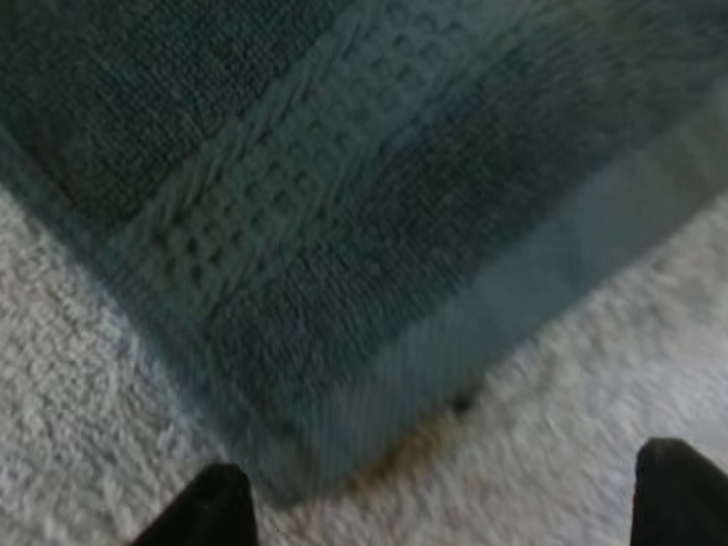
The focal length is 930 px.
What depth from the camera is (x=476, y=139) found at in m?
0.177

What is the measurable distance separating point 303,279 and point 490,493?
52 millimetres

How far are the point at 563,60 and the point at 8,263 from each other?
110mm

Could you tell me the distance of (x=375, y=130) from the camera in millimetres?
177

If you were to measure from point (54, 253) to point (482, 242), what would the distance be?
78mm

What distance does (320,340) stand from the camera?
169 millimetres

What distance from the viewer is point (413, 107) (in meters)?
0.178

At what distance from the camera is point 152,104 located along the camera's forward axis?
0.175m

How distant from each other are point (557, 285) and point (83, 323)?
87 mm

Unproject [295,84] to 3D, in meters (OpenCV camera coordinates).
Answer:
(-0.013, -0.035, 0.177)

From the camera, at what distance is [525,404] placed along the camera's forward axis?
17.0 centimetres

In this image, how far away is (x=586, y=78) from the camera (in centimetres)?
18.1

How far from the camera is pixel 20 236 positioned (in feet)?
0.557

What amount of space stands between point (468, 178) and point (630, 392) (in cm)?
5.0

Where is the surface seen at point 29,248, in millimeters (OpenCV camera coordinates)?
(-59, -4, 169)

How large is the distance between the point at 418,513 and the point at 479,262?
0.047 metres

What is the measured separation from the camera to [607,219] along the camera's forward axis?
0.177 metres

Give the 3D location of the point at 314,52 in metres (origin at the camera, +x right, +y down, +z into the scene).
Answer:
(-0.009, -0.042, 0.178)
